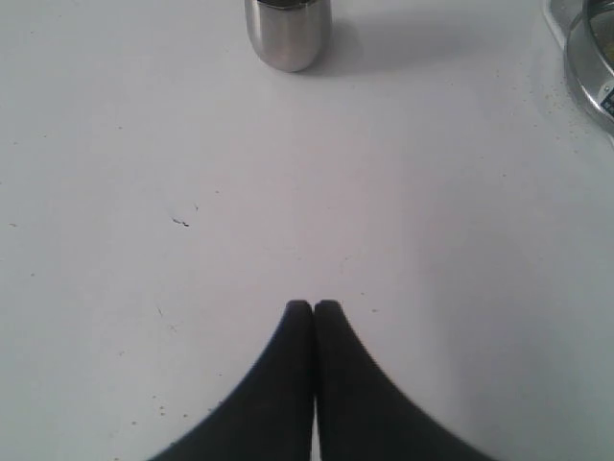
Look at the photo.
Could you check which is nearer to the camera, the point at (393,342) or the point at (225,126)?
the point at (393,342)

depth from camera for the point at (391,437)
63 mm

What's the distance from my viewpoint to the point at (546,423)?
295 mm

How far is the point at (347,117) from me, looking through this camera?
409 mm

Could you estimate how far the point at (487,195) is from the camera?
370 mm

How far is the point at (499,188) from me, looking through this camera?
373 mm

